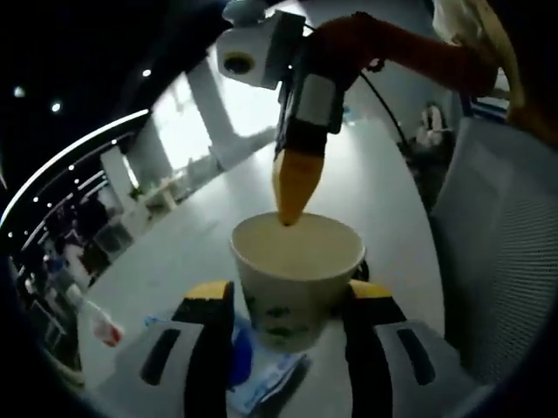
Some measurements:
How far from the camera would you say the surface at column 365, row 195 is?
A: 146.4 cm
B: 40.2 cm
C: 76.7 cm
B

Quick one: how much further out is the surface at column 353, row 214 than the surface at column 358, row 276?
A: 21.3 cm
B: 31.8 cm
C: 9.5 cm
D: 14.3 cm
D

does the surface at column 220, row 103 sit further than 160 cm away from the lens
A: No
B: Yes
B

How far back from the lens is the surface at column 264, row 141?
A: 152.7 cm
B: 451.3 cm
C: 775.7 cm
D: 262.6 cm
D

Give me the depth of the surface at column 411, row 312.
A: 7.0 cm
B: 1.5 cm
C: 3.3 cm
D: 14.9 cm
D

